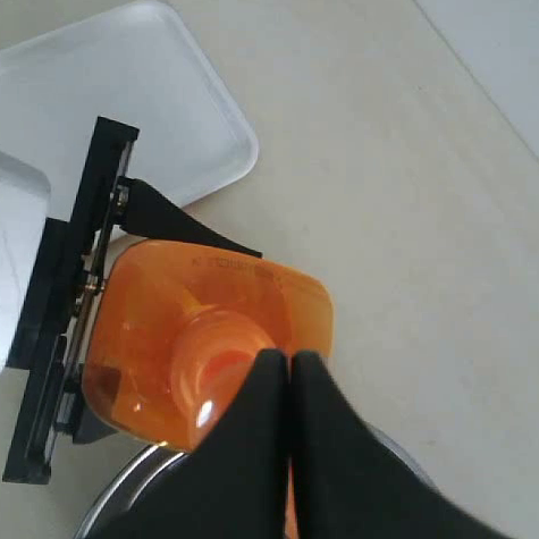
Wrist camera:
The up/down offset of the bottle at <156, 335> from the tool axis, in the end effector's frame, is 3.2 cm down.
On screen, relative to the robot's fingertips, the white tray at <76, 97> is higher.
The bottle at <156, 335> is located 10.0 cm from the end effector's fingertips.
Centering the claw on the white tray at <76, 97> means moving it 16.5 cm left and 2.6 cm up.
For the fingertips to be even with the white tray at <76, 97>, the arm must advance 35.6 cm.
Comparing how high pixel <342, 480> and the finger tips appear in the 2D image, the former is lower.
